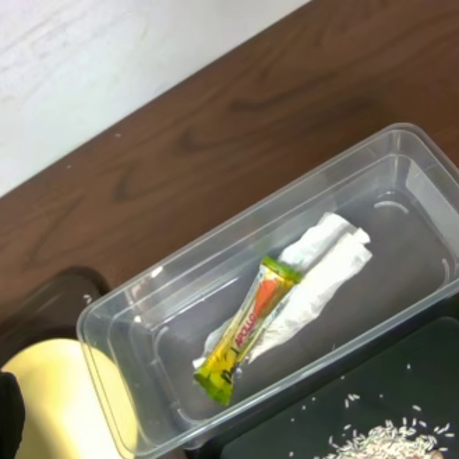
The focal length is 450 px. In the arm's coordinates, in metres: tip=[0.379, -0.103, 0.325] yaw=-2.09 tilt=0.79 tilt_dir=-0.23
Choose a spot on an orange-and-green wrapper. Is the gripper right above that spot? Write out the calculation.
Orange-and-green wrapper: at (276, 279)
Spot straight below the gripper: (344, 403)
Error right in the picture ≈ -0.053 m
Error up in the picture ≈ 0.110 m
Picture right, in the arm's axes = (cos(yaw), sin(yaw)) = (cos(-2.09), sin(-2.09)) = (-0.496, -0.868)
Picture up, in the arm's axes = (-sin(yaw), cos(yaw)) = (0.868, -0.496)
Move = error right × picture right + error up × picture up = -0.053 × (-0.496, -0.868) + 0.110 × (0.868, -0.496) = (0.122, -0.009) m
Target = tip + move = (0.379, -0.103) + (0.122, -0.009) = (0.501, -0.112) m
Distance to move = √(0.122² + (-0.009)²) = 0.122 m
Lined up (within 0.02 m)? 0.122 ≥ 0.02, so no
